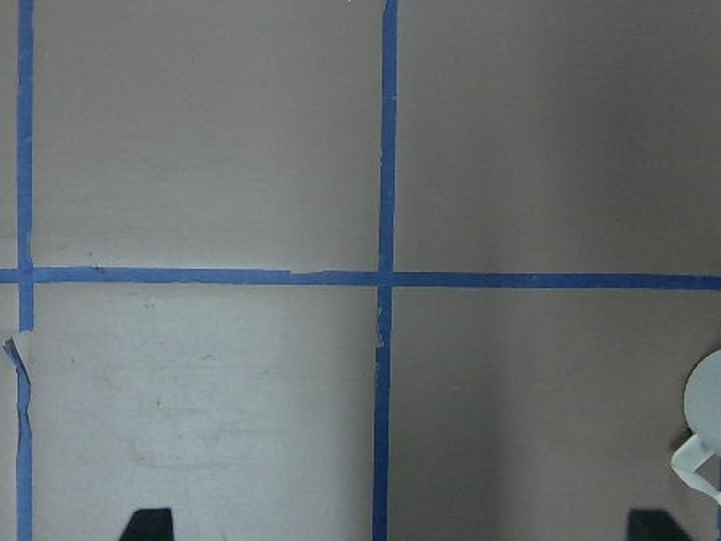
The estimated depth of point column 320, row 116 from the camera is 50 cm.
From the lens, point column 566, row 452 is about 52 cm away.
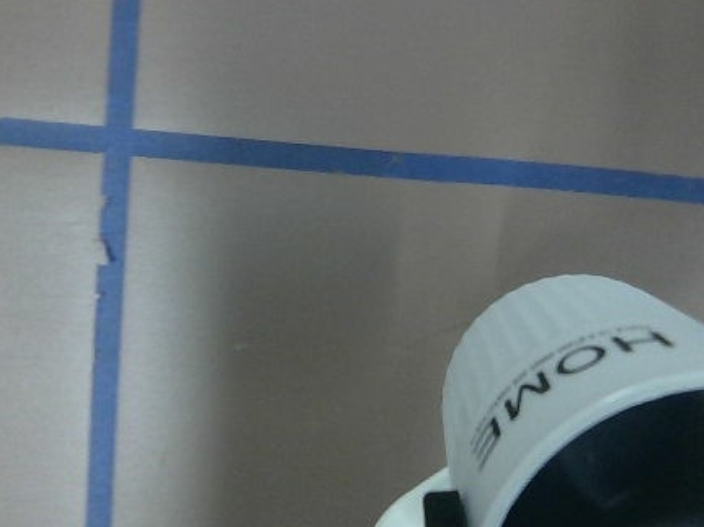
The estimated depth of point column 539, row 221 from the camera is 29 cm.
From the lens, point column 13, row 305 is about 29 cm away.
